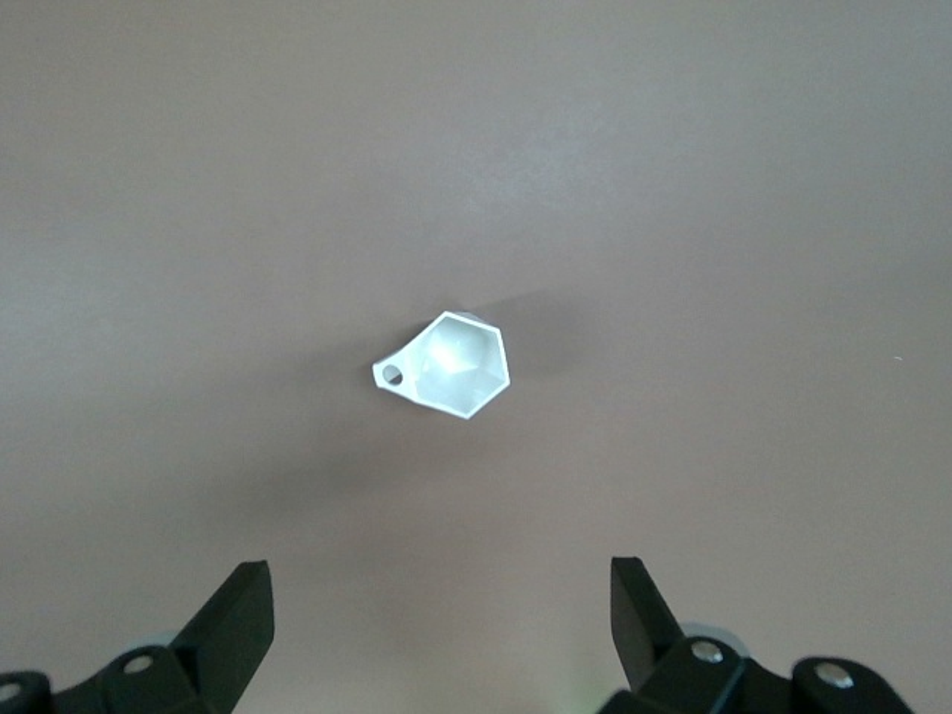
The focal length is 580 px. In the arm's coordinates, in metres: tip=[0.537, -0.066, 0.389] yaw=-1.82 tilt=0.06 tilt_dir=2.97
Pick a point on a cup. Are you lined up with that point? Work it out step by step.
Cup: at (452, 368)
Where the gripper would land: (461, 354)
Offset right in the image ≈ -0.008 m
Offset up in the image ≈ -0.012 m
Image right, in the arm's axes = (cos(yaw), sin(yaw)) = (cos(-1.82), sin(-1.82)) = (-0.247, -0.969)
Image up, in the arm's axes = (-sin(yaw), cos(yaw)) = (0.969, -0.247)
Move = offset right * image right + offset up * image up = -0.008 * (-0.247, -0.969) + (-0.012) * (0.969, -0.247) = (-0.010, 0.011) m
New position = tip + move = (0.537, -0.066) + (-0.010, 0.011) = (0.527, -0.055) m
Distance to move = sqrt((-0.010)^2 + 0.011^2) = 0.015 m
Lined up (within 0.02 m)? 0.015 < 0.02, so yes
